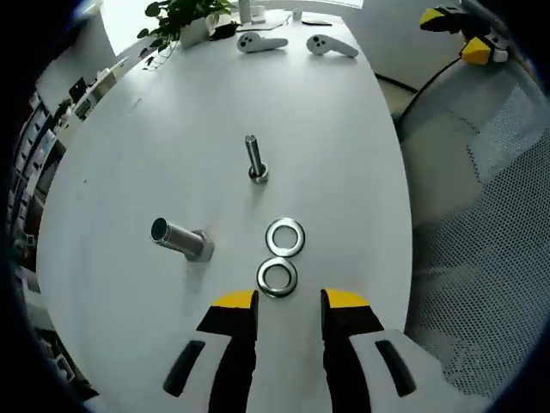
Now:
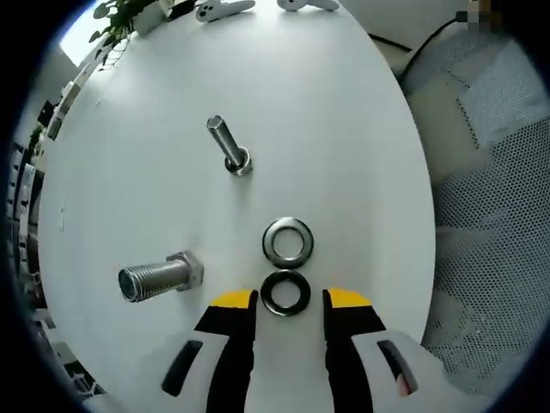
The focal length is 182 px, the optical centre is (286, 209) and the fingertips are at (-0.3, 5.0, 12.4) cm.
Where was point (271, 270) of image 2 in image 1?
[268, 257]
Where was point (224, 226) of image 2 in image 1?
[238, 218]
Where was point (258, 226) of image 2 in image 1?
[264, 222]
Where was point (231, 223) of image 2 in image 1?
[244, 216]
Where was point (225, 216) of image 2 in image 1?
[240, 210]
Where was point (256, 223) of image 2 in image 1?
[263, 220]
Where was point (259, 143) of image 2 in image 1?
[275, 162]
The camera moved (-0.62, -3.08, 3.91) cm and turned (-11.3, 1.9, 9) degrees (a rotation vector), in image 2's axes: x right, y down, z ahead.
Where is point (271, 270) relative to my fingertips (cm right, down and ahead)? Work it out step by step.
Match in image 1: (268, 257)
Lens distortion: small
Corrected for the turn = (268, 257) rotated by (11.3, -1.9, -9) degrees = (267, 223)
Disparity in y = 223 − 270 = -47 px
Pixels from centre = 223 − 209 = 14 px
Depth = (focal length × move down − pixels from centre × move ahead) / disparity = (182 × (-3.08) − 14 × 3.91) / (-47) = (-560.56 − 54.74) / (-47) = -615.3 / (-47) = 13.1 cm
Right of the camera ≈ -1.1 cm
Down from the camera ≈ 4.6 cm
From the fingertips = (right, down, depth) − fingertips = (-1.1, 4.6, 13.1) − (-0.3, 5.0, 12.4) = (-0.8, -0.4, 0.7) cm
Between the fingers? maybe
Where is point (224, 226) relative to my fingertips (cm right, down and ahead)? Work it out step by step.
Match in image 1: (238, 218)
Lens distortion: small
Corrected for the turn = (238, 218) rotated by (11.3, -1.9, -9) degrees = (230, 190)
Disparity in y = 190 − 226 = -36 px
Pixels from centre = 190 − 209 = -19 px
Depth = (focal length × move down − pixels from centre × move ahead) / disparity = (182 × (-3.08) − (-19) × 3.91) / (-36) = (-560.56 − (-74.29)) / (-36) = -486.27 / (-36) = 13.5 cm
Right of the camera ≈ -4.8 cm
Down from the camera ≈ 1.3 cm
From the fingertips = (right, down, depth) − fingertips = (-4.8, 1.3, 13.5) − (-0.3, 5.0, 12.4) = (-4.5, -3.7, 1.1) cm
Between the fingers? no
